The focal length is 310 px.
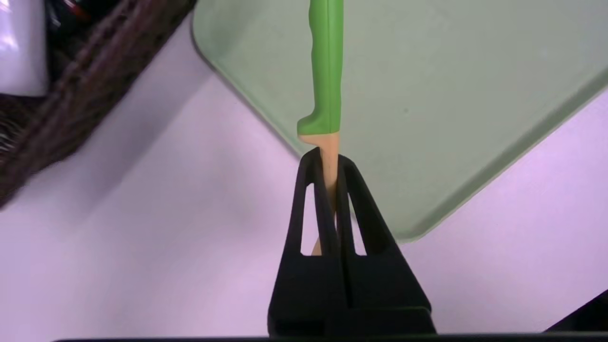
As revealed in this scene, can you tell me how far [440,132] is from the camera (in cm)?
25.0

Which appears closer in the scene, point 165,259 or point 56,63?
point 56,63

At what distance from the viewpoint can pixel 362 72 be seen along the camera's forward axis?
0.822ft

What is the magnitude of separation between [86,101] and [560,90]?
0.335 metres

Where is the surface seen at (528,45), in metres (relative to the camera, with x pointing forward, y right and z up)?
(0.234, 0.174, 0.098)

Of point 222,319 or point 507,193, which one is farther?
point 222,319

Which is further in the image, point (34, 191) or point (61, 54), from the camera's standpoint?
point (34, 191)

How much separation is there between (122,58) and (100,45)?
0.039 feet

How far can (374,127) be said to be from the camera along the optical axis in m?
0.255

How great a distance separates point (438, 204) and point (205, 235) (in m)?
0.211

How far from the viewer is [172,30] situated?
0.244 metres

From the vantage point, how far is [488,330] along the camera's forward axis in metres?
0.270

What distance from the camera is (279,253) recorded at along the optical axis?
0.931 ft

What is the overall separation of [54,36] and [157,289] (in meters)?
0.240

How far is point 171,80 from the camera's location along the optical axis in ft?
0.894

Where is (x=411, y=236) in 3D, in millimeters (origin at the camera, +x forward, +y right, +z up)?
(265, 94, -55)

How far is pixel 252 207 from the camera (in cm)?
28.0

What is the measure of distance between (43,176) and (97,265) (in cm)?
10.3

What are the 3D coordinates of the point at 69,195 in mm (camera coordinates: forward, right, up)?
(301, -232, -22)

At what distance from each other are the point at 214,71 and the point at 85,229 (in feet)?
0.676

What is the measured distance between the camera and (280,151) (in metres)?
0.270
